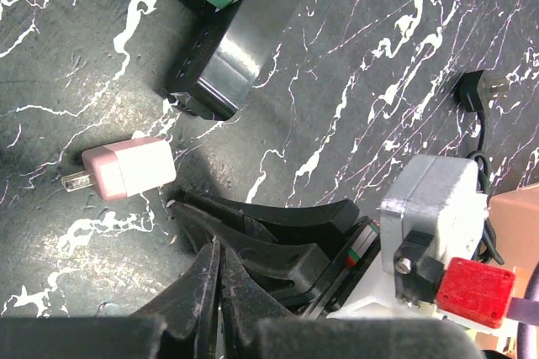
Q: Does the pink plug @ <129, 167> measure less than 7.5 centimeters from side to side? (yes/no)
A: yes
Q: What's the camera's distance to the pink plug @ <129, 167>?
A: 201 millimeters
